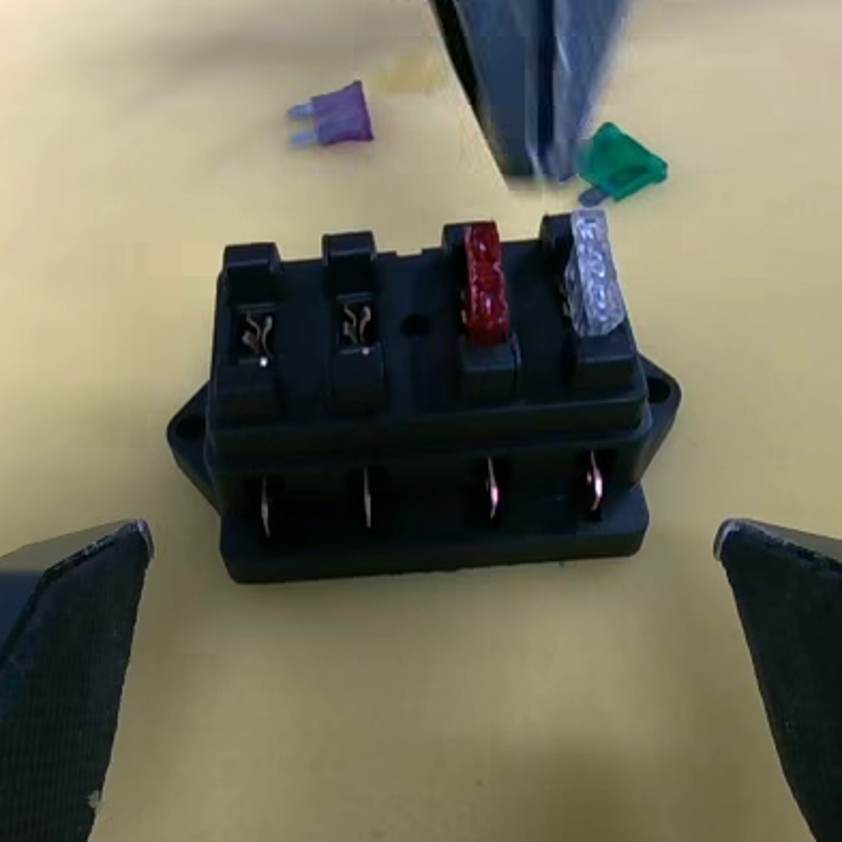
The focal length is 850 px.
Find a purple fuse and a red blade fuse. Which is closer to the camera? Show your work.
Purple fuse: at (337, 116), depth ~ 19.1 cm
Red blade fuse: at (485, 311), depth ~ 11.3 cm
Compare the depths: 11.3 < 19.1
Closer: red blade fuse
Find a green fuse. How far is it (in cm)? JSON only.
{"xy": [618, 166], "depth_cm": 17.3}
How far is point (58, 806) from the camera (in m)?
0.074
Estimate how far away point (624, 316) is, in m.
0.114
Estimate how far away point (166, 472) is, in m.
0.144
